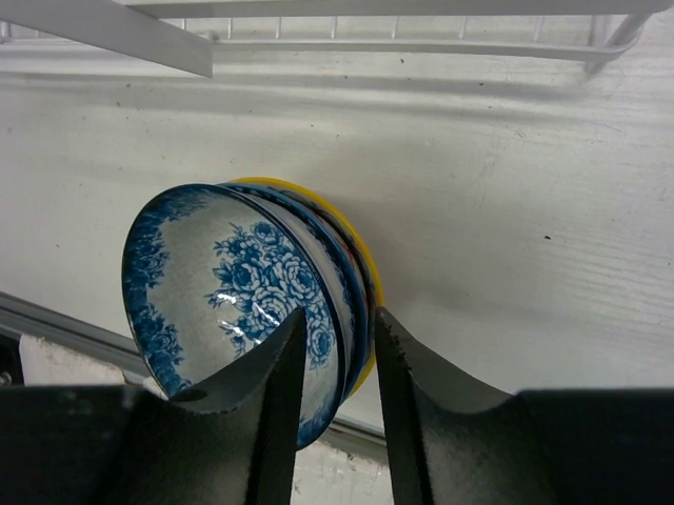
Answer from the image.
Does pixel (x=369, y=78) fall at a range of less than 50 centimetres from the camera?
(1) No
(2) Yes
2

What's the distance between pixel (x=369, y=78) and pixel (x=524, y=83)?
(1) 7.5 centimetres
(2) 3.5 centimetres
1

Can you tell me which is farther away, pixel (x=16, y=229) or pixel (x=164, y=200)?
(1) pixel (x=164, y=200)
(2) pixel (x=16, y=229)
2

